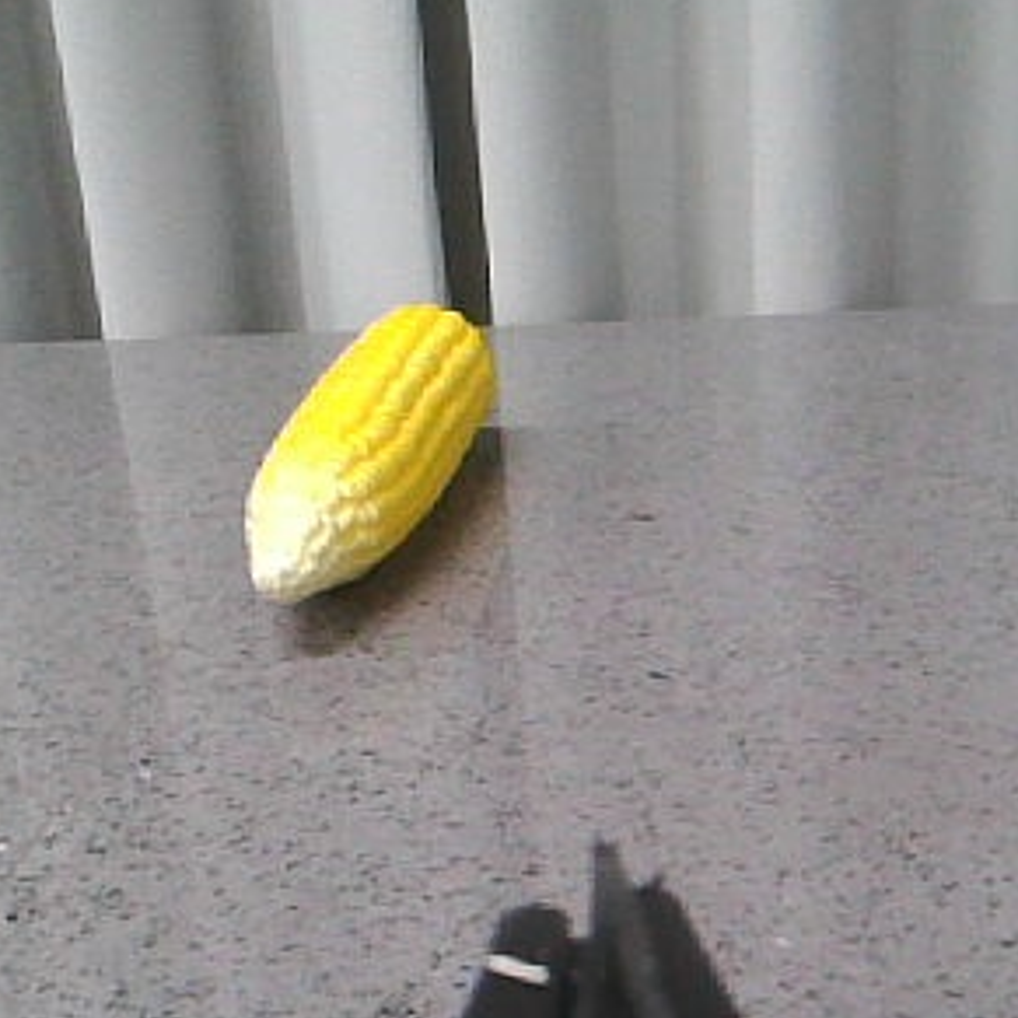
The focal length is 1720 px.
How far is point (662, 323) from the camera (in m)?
0.725
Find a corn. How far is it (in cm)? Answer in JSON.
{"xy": [372, 446], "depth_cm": 45.4}
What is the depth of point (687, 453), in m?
0.558
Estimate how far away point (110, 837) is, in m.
0.344
